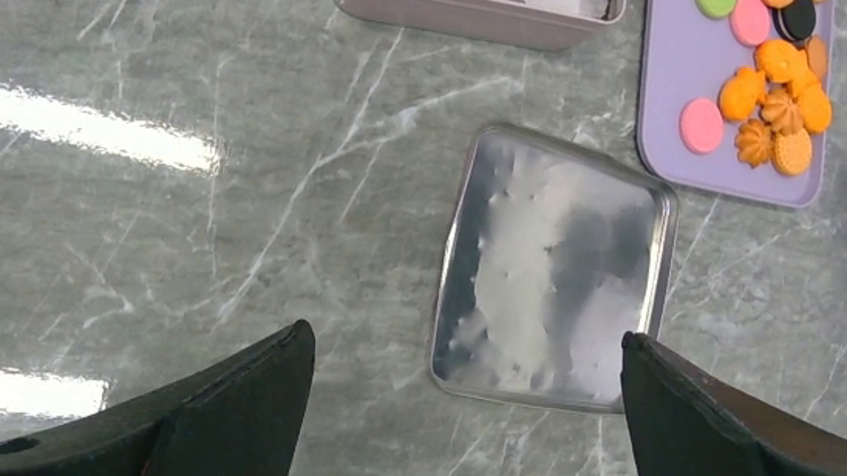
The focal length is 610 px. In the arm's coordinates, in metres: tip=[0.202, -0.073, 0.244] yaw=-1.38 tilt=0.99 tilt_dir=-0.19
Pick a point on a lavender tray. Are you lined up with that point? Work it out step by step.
Lavender tray: at (693, 53)
Going straight down, the gripper lands at: (287, 300)
Error right in the picture ~ 0.317 m
Error up in the picture ~ 0.200 m
Picture right, in the arm's axes = (cos(yaw), sin(yaw)) = (cos(-1.38), sin(-1.38)) = (0.190, -0.982)
Picture up, in the arm's axes = (-sin(yaw), cos(yaw)) = (0.982, 0.190)
Move = error right * picture right + error up * picture up = 0.317 * (0.190, -0.982) + 0.200 * (0.982, 0.190) = (0.257, -0.273) m
New position = tip + move = (0.202, -0.073) + (0.257, -0.273) = (0.459, -0.346) m
Length of the move = sqrt(0.257**2 + (-0.273)**2) = 0.375 m
Lined up (within 0.02 m)? 0.375 >= 0.02, so no
